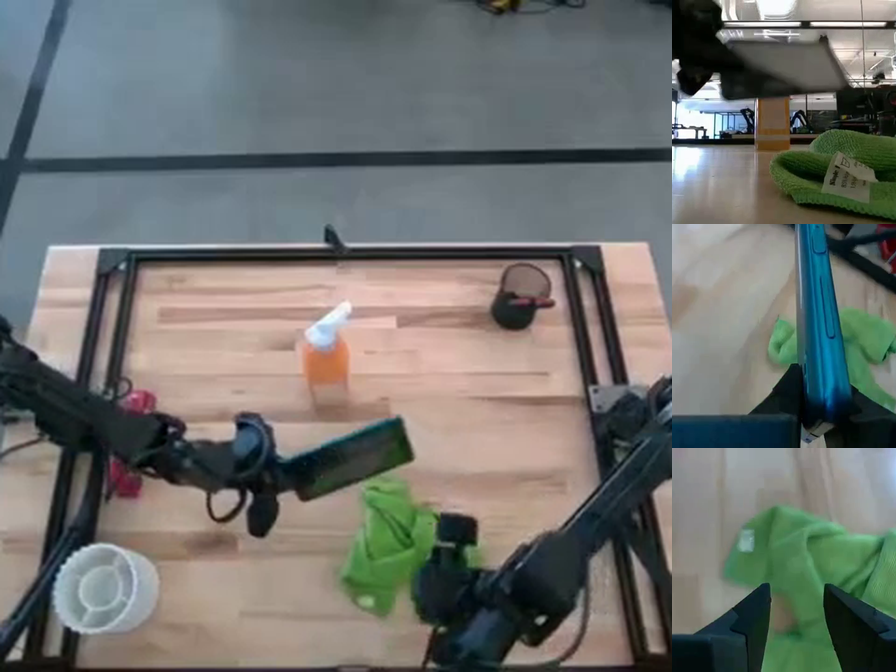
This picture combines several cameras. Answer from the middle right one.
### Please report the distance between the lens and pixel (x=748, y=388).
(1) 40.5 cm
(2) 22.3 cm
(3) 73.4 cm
(2) 22.3 cm

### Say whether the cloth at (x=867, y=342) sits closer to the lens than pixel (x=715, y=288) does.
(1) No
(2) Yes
(1) No

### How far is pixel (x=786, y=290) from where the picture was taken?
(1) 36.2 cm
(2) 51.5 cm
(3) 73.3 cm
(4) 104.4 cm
(1) 36.2 cm

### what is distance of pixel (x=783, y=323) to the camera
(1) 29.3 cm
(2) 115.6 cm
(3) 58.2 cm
(1) 29.3 cm

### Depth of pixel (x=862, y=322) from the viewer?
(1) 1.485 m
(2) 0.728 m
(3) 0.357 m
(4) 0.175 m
(3) 0.357 m

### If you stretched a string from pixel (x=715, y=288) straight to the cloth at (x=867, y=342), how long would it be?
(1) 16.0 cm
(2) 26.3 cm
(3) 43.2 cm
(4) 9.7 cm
(2) 26.3 cm

